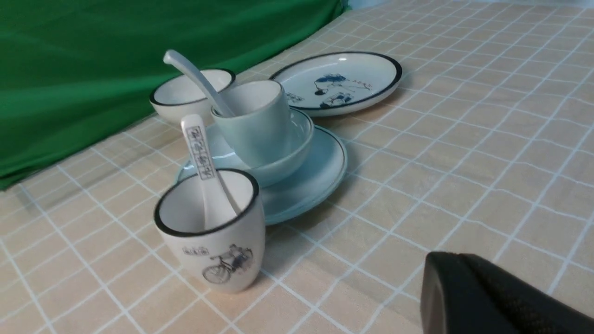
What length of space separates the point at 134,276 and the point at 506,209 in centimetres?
31.9

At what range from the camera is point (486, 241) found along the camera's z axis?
0.328m

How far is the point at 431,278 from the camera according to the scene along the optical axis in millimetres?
104

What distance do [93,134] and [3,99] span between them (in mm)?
110

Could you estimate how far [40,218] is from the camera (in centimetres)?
45.6

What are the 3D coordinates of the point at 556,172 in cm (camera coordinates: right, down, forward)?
(23.2, 0.0, 38.0)

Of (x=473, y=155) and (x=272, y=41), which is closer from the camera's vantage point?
(x=473, y=155)

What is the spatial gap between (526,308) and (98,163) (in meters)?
0.542

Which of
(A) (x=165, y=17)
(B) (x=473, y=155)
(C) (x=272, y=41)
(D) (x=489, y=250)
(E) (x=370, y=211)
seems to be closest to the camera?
(D) (x=489, y=250)

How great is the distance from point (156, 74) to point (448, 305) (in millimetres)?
625

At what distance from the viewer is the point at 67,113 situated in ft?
1.829

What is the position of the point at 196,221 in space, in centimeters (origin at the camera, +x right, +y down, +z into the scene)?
(-8.0, 3.9, 32.9)

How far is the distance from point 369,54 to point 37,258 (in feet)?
1.616

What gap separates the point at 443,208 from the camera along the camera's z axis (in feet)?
1.197

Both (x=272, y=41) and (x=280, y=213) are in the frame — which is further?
(x=272, y=41)

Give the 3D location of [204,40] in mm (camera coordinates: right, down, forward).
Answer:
(-150, -213, 675)

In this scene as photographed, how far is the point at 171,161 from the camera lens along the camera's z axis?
1.674 feet

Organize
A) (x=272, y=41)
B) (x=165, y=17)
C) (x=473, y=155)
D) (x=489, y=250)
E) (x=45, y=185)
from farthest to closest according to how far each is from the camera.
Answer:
(x=272, y=41) → (x=165, y=17) → (x=45, y=185) → (x=473, y=155) → (x=489, y=250)

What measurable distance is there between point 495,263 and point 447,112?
0.237m

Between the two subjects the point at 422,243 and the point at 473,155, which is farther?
the point at 473,155

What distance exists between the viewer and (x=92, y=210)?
452 millimetres

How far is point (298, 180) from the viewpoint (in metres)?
0.424

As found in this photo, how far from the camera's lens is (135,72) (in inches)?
24.15
